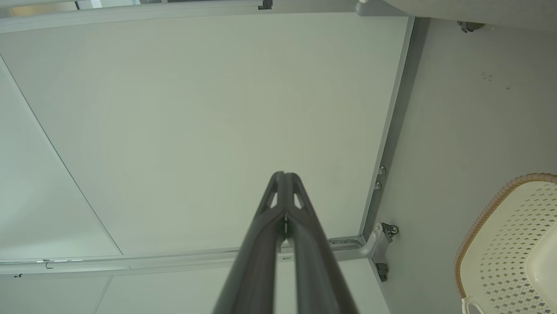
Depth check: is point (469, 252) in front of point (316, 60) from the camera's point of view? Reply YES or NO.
YES

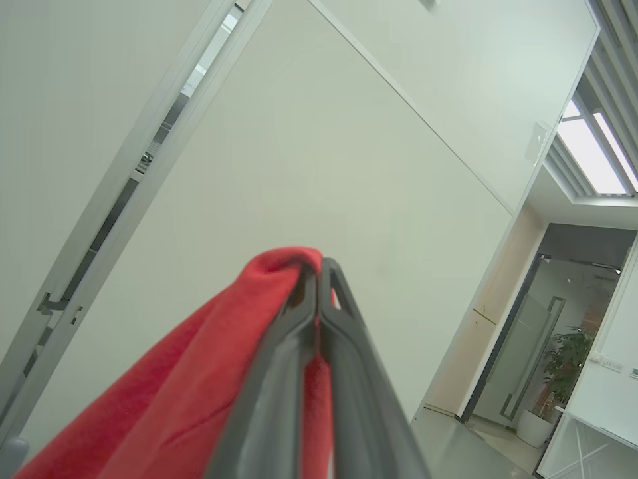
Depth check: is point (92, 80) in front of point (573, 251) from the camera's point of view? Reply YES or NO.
YES

